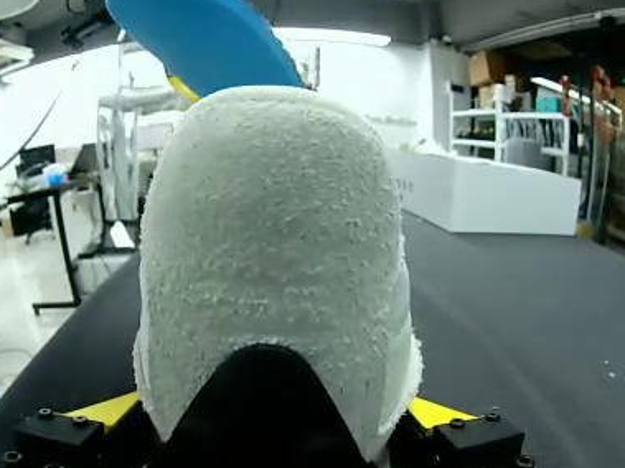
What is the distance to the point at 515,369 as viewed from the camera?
16.2 cm

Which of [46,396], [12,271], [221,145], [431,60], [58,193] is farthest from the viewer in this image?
[431,60]

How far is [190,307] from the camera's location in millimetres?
68

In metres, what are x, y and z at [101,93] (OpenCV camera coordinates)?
(-1.174, -0.859, 1.635)

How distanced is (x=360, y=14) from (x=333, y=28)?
50.0cm

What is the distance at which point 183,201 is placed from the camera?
0.227 ft

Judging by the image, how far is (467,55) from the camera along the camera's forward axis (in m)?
4.682

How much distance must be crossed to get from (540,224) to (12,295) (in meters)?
2.903

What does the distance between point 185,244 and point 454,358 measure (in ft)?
0.545

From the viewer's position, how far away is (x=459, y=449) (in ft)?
0.203

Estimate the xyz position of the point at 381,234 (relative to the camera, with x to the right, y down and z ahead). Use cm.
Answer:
(1.5, 0.0, 7.6)

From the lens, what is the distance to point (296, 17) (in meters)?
4.248

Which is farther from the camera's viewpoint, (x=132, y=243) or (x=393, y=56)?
(x=393, y=56)

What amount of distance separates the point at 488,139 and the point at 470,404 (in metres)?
4.821

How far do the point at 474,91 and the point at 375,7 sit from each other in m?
1.918

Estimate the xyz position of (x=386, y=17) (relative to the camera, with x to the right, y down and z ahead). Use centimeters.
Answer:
(118.3, -324.9, 442.2)

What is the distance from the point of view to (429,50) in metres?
4.600

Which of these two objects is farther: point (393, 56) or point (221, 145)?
point (393, 56)

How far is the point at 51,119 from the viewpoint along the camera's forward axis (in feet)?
12.701

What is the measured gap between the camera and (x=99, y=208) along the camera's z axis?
1.984m

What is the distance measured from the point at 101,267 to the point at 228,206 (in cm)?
197.2

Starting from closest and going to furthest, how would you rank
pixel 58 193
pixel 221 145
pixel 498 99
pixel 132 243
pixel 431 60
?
pixel 221 145, pixel 58 193, pixel 132 243, pixel 498 99, pixel 431 60

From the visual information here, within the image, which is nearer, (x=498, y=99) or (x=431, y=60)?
(x=498, y=99)
